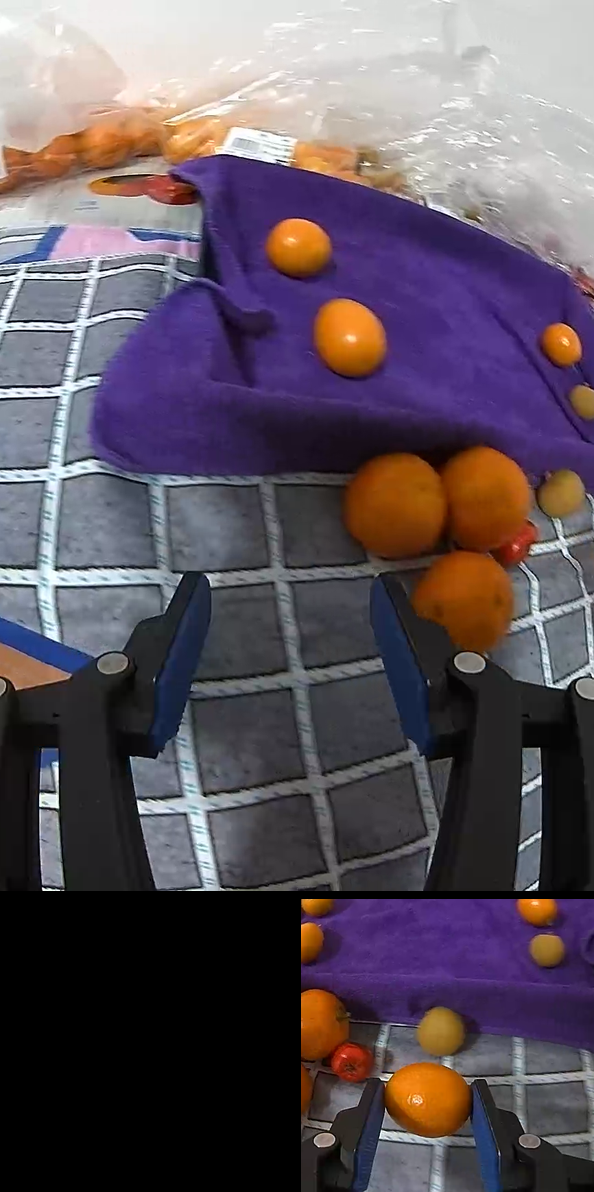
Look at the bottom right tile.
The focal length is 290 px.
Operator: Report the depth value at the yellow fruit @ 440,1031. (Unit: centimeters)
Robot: 15.7
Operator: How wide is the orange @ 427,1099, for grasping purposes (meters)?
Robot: 0.034
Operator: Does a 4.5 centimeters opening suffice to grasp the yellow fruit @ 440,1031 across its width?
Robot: yes
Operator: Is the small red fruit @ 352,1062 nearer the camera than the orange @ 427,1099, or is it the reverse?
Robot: orange
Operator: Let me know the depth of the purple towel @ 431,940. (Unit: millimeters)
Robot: 225
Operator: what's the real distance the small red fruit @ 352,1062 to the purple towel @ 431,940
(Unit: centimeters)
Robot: 12.0
